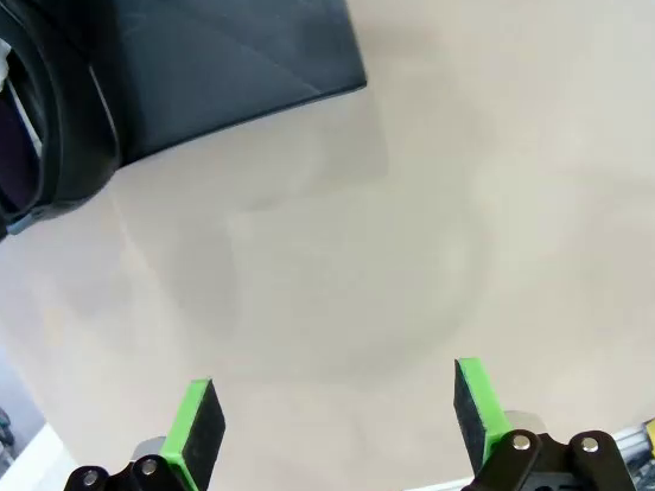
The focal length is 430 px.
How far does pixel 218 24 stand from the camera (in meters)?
0.21

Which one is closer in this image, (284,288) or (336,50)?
(336,50)

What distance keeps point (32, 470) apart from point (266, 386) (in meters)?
1.43

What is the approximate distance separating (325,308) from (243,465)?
216 mm

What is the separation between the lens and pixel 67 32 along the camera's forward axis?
16.8 cm

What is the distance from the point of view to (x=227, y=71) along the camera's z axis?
0.23m

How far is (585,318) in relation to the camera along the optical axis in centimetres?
33.0

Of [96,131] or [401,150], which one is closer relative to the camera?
[96,131]

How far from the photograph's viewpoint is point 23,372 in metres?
0.41

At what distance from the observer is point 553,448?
3.55 inches

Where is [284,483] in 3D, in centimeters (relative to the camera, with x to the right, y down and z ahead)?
(-4.8, 25.9, 42.1)

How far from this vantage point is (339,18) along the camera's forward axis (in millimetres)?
211

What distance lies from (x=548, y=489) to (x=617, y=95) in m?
0.31

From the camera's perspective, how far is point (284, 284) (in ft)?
1.12

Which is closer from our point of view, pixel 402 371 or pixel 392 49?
pixel 392 49

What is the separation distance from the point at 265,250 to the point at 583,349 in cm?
29.7

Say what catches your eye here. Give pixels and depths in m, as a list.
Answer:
- paper-stuffed shoe [20, 122]: 0.202 m
- stand [228, 38]: 0.217 m

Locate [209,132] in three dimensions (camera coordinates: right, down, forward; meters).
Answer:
(-0.071, -0.068, 0.246)
